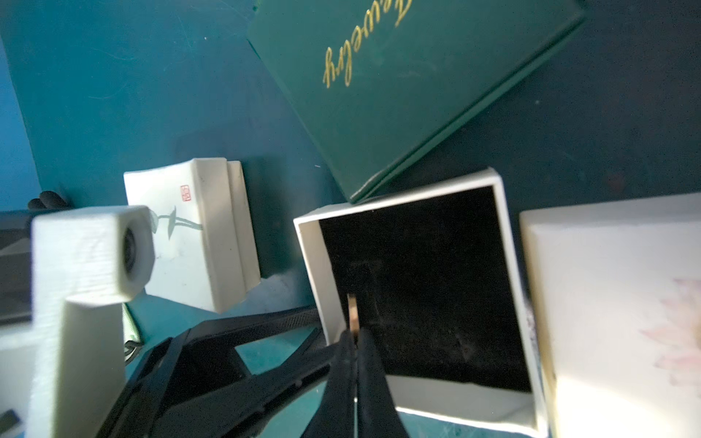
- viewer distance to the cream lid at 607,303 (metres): 0.076
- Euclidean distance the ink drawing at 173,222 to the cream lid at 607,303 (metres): 0.208
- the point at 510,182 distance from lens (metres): 0.102
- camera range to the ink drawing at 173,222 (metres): 0.155
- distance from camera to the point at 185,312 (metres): 0.240
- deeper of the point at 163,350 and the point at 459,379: point at 163,350
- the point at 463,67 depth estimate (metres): 0.073
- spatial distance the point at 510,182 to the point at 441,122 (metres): 0.046
